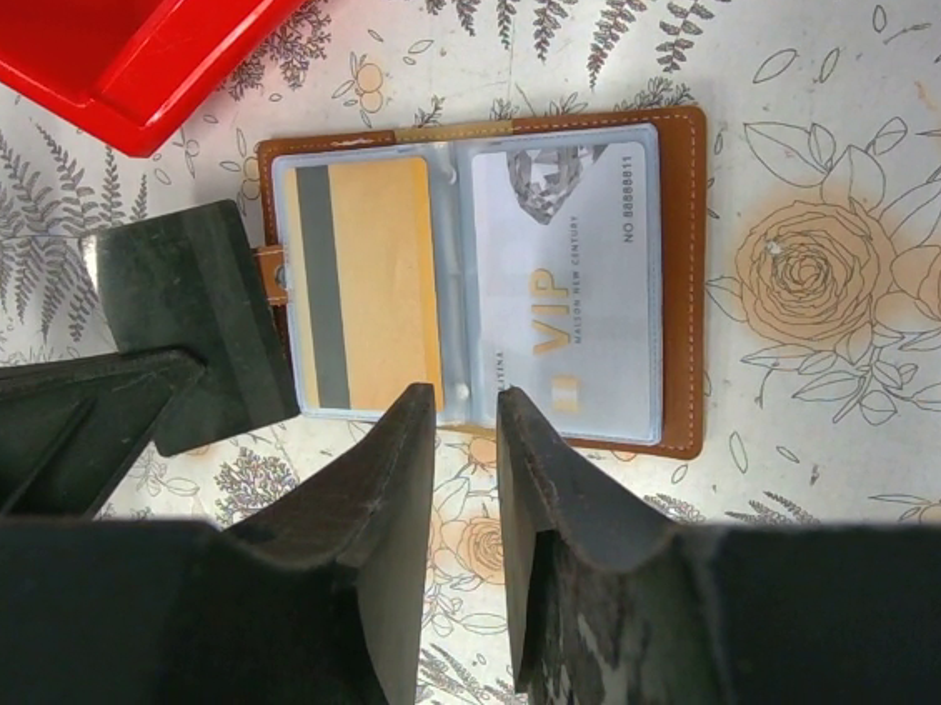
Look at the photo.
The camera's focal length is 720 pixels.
Where's the red plastic bin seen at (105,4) relative to the claw, left or right?
Answer:
left
need to line the fingers up with the card holder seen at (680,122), which way, left or right?
Answer:
right
Give me the depth of the card holder. (in centimeters) Just the number.
Answer:
20.2
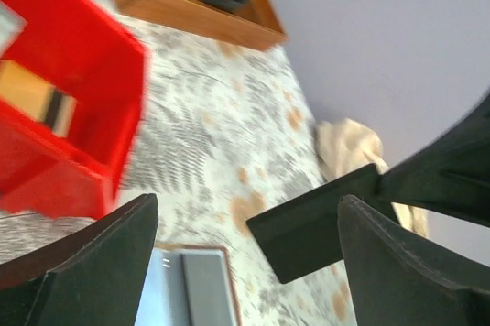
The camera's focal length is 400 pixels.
Where's the red bin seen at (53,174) relative to the claw, left or right?
Answer:
left
Give me the depth of the red bin. (in centimeters) Just the number.
Answer:
20.4
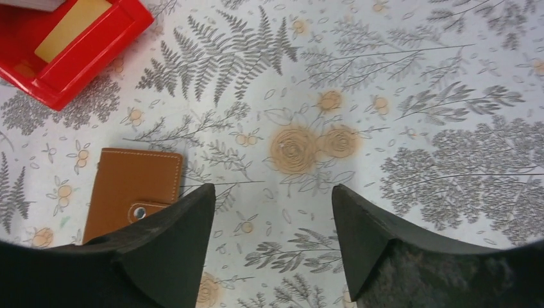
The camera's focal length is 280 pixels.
Where's the card holder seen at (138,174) relative to the claw, left or right?
Answer:
left
Give me the depth of the card holder. (in centimeters) Just the number.
Answer:
23.2
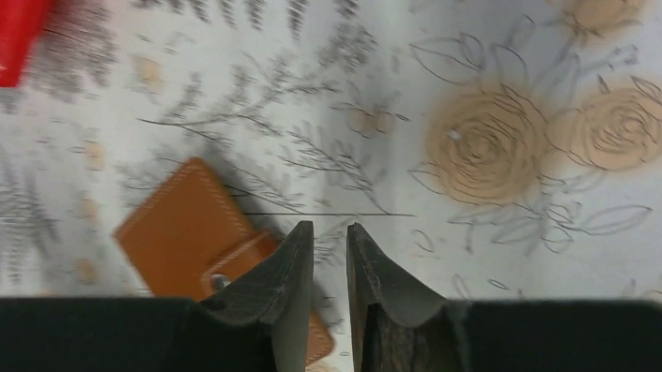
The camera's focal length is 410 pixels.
Where's the grey leaf seen at (624,217) relative to the claw, left or right?
Answer:
right
Give me the depth of the grey leaf seen at (624,217). (in centimeters) Just the number.
Answer:
13.4
